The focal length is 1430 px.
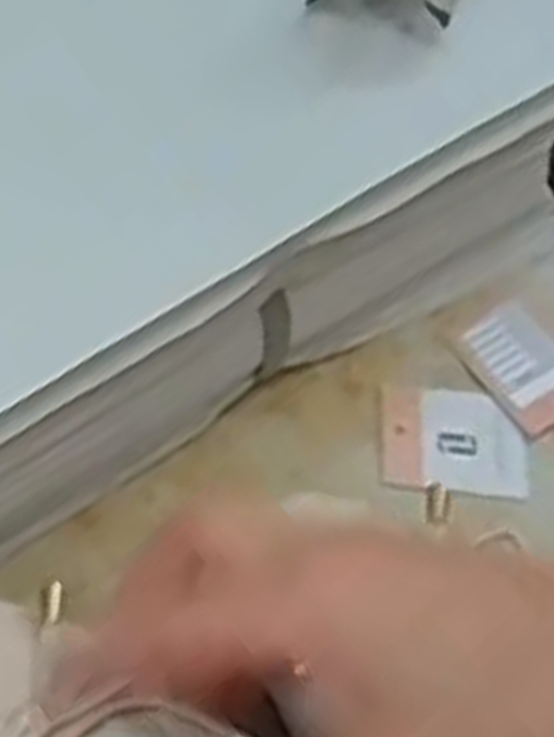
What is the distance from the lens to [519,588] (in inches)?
13.06

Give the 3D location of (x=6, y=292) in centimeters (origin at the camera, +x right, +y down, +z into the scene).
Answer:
(-10.1, -2.8, 52.9)

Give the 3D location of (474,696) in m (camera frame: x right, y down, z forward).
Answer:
(0.041, 0.069, 0.324)

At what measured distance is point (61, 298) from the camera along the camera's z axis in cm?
52.8

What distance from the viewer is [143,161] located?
511mm

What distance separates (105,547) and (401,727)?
0.15 m

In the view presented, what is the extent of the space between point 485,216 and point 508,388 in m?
0.06

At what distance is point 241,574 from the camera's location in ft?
1.23

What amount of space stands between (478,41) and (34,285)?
18.4 cm

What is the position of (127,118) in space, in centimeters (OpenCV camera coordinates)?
(-5.4, -9.0, 50.8)

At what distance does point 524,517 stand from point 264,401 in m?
0.09

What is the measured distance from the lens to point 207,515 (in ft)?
1.25

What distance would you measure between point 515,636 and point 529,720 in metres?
0.02

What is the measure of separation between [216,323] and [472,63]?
12.3 centimetres

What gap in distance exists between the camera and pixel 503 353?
515 millimetres

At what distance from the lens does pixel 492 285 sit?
20.76 inches

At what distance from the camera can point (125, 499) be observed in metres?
0.47

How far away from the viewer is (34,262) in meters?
0.53
